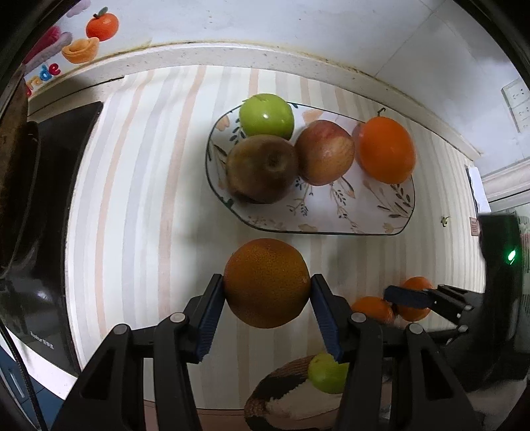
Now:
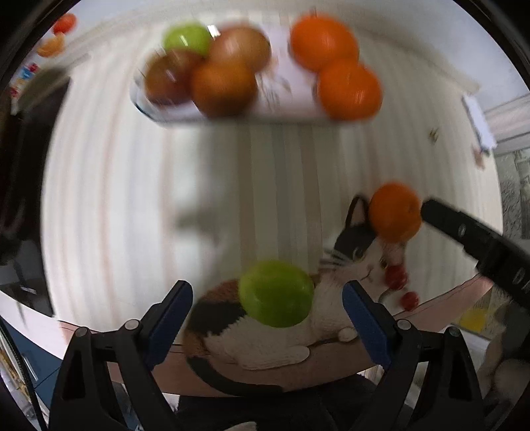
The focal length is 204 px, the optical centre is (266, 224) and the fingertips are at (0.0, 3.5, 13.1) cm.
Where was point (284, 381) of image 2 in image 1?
[322, 424]
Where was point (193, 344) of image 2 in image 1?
[255, 407]
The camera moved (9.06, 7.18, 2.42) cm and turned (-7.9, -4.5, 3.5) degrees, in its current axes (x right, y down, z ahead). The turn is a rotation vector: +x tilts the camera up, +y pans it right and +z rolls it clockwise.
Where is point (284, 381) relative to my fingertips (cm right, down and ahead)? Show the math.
Same point in image 1: (322, 424)
Lens distortion: too large to triangulate
Depth ≈ 18.7 cm
Right of the camera ≈ 2.1 cm
Down from the camera ≈ 18.3 cm
From the fingertips = (right, down, depth) - fingertips = (2.1, 18.3, 18.7) - (0.0, 3.5, 13.1) = (2.1, 14.8, 5.6) cm
Is that point where the fingertips would close? no
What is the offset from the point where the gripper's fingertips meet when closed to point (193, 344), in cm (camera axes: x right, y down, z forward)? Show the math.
Same point in image 1: (255, 407)
Lens distortion: too large to triangulate
Depth ≈ 17.6 cm
Right of the camera ≈ -7.6 cm
Down from the camera ≈ 12.4 cm
From the fingertips = (right, down, depth) - fingertips = (-7.6, 12.4, 17.6) - (0.0, 3.5, 13.1) = (-7.6, 8.9, 4.5) cm
Is that point where the fingertips would close? no
